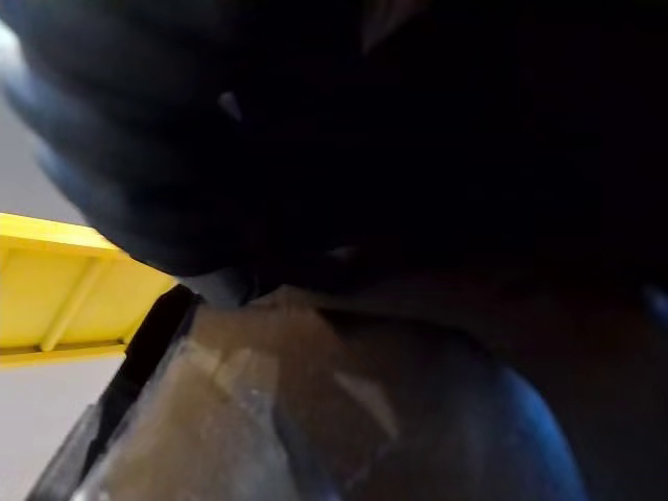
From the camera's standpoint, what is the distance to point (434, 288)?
0.096 metres

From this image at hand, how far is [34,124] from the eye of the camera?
94 mm

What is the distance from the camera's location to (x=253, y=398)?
0.476 feet

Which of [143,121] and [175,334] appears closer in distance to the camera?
[143,121]

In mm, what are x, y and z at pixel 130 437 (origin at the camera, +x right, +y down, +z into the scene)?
(-81, 74, 142)

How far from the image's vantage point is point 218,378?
0.451 feet

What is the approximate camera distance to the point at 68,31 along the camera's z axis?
0.243ft

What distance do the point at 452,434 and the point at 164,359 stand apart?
0.343 feet

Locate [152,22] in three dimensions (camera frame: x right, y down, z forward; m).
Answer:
(-0.038, -0.056, 0.074)

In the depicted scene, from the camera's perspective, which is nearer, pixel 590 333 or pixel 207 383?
pixel 590 333

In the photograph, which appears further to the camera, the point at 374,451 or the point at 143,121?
the point at 374,451

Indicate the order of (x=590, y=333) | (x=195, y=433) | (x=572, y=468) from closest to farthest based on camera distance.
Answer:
(x=590, y=333) → (x=572, y=468) → (x=195, y=433)

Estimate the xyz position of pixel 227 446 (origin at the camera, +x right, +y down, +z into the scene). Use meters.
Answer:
(-0.035, 0.070, 0.128)

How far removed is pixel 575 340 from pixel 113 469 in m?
0.174

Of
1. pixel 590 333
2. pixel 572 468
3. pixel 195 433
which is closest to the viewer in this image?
pixel 590 333

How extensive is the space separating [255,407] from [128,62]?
0.422ft

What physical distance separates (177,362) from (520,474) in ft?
0.394

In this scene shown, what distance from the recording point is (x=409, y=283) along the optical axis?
0.325ft

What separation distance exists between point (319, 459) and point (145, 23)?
152mm

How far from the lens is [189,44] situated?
0.076 meters

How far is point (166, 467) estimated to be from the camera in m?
0.125

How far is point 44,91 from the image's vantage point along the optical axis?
0.084 m

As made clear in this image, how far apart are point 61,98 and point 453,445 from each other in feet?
0.527
